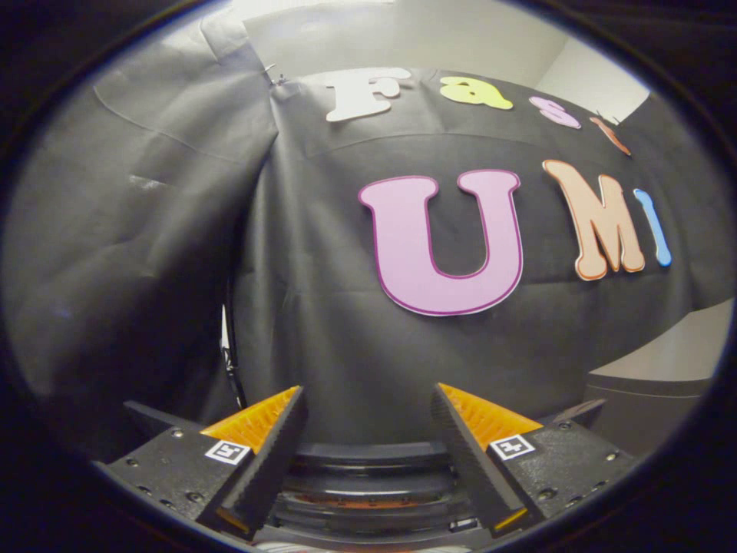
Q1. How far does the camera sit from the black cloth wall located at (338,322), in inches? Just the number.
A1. 17

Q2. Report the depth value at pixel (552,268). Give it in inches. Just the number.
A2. 15

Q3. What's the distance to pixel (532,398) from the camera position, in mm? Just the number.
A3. 343

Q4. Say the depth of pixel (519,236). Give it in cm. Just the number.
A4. 39

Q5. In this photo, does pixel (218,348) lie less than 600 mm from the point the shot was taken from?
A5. Yes.

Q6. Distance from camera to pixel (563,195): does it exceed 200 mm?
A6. Yes.

